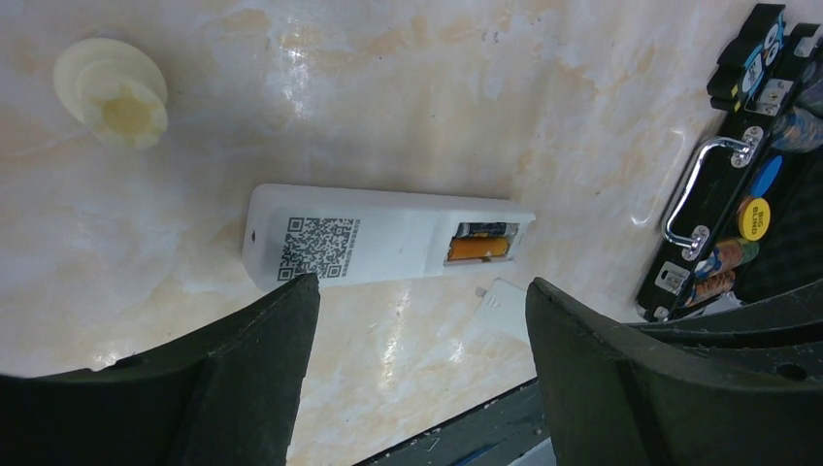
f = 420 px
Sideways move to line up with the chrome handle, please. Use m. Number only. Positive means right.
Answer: 0.262
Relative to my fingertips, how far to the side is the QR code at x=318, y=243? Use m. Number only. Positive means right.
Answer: -0.036
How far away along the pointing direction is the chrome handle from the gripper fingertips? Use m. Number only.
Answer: 0.168
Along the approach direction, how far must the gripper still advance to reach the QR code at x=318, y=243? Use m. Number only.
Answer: 0.014
